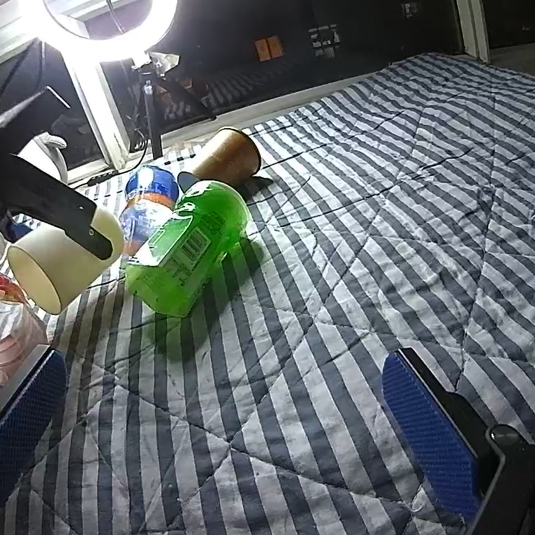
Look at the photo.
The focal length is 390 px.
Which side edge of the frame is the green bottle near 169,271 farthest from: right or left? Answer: right
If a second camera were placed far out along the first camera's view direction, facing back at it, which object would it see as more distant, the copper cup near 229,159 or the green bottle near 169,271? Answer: the green bottle
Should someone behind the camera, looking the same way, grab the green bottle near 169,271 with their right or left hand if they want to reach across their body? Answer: right
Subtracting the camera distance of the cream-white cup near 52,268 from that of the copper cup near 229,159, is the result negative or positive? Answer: positive
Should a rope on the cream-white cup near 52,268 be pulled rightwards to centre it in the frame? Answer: yes
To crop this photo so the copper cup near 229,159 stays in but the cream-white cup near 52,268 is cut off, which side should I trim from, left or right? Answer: left
